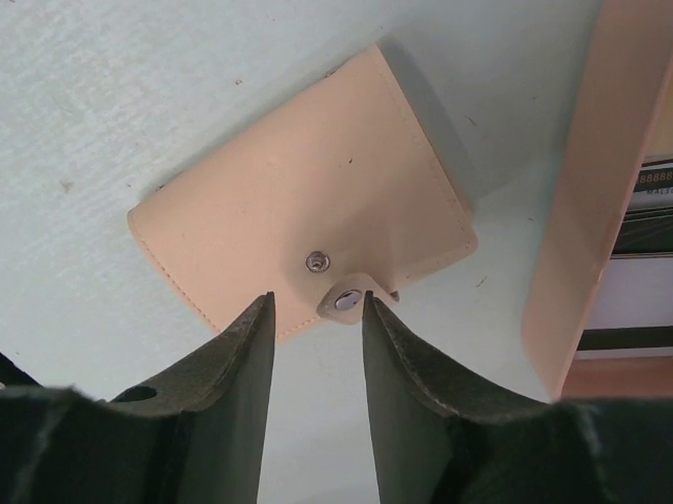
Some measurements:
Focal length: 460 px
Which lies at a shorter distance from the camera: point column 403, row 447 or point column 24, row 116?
Point column 403, row 447

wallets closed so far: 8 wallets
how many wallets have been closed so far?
8 wallets have been closed so far.

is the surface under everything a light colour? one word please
yes

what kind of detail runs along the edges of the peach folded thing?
there's a line of stitching running along its edges.

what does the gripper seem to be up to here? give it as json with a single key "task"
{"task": "handling the snap strap on a small peach wallet"}

